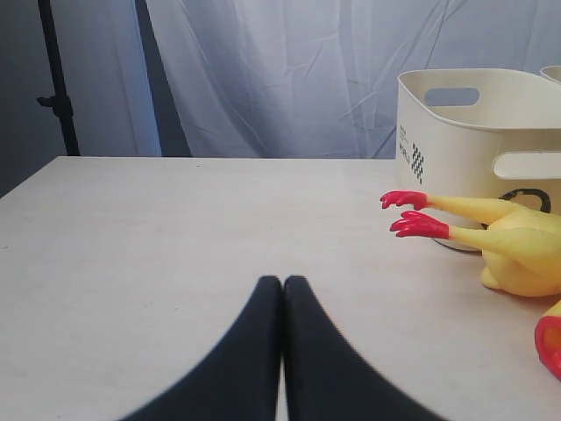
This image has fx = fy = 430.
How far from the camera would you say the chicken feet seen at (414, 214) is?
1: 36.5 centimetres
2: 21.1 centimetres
1
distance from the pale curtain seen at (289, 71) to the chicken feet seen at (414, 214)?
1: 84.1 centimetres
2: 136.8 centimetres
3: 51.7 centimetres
3
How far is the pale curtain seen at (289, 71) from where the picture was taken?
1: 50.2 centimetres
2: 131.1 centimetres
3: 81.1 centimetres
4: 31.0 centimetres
3
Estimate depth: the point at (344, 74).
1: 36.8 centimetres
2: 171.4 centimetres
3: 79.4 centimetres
3
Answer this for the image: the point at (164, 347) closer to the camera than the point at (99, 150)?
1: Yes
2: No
1
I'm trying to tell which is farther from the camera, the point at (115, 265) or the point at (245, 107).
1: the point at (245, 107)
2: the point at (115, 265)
1
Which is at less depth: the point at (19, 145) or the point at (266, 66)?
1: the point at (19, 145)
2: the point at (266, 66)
2
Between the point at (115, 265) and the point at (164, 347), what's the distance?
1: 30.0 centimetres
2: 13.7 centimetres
2
